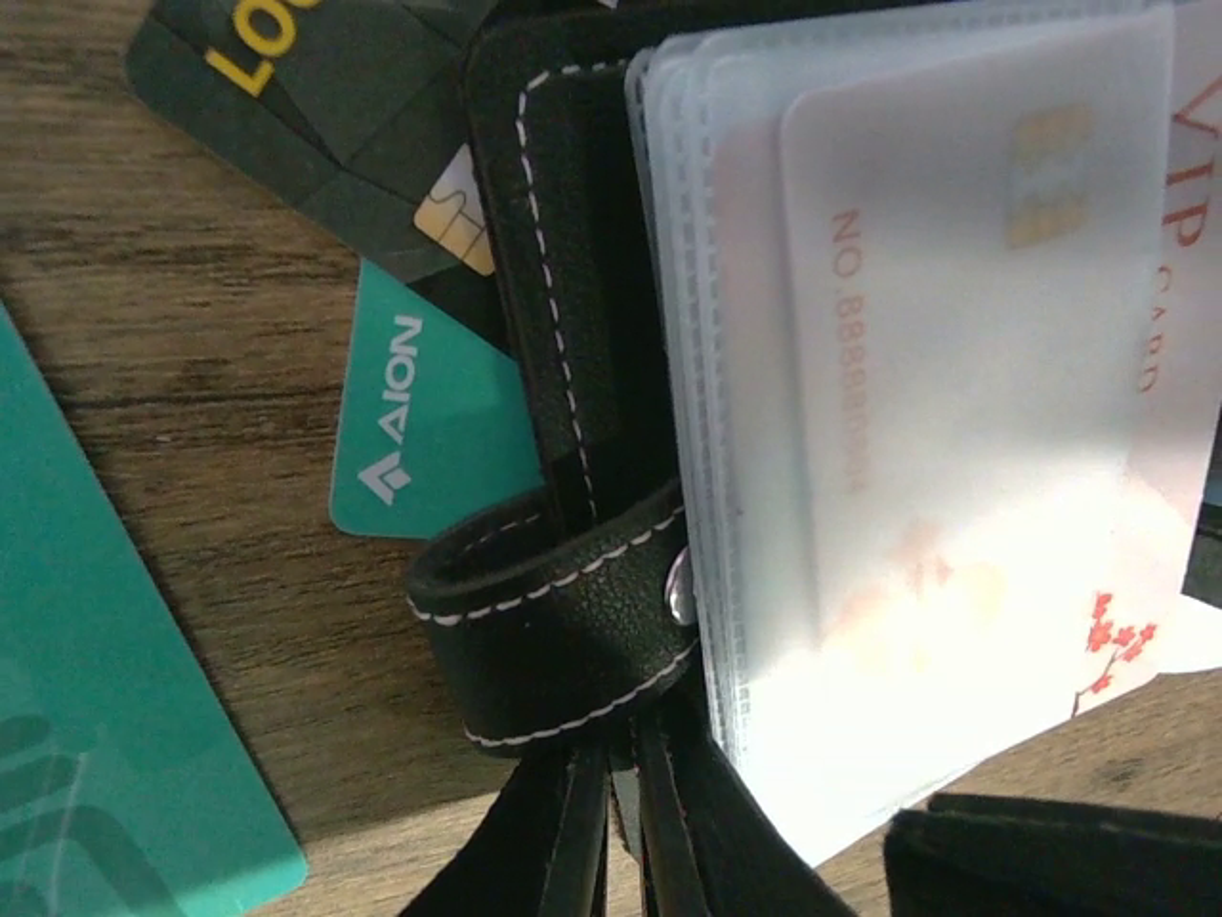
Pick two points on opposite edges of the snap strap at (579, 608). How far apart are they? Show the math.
True span ≈ 2.4 cm
Opposite edges: (434, 648), (673, 583)
Span in the image = √((673 - 434)² + (648 - 583)²) = 248 px
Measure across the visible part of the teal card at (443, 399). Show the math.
True span ≈ 2.2 cm
Opposite edges: (430, 536), (452, 319)
Span in the image = √((452 - 430)² + (536 - 319)²) = 218 px
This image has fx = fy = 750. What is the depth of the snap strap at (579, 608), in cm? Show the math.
Distance = focal length × true span / span in the image = 750 × 2.4 / 248 = 7.3 cm
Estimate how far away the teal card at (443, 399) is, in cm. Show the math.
Distance = focal length × true span / span in the image = 750 × 2.2 / 218 = 7.6 cm
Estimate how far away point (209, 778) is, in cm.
7.8
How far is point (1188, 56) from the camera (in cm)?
6.6
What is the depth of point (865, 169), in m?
0.060
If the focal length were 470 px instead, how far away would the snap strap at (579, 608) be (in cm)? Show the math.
Distance = focal length × true span / span in the image = 470 × 2.4 / 248 = 4.5 cm
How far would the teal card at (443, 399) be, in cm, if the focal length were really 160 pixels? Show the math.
Distance = focal length × true span / span in the image = 160 × 2.2 / 218 = 1.6 cm
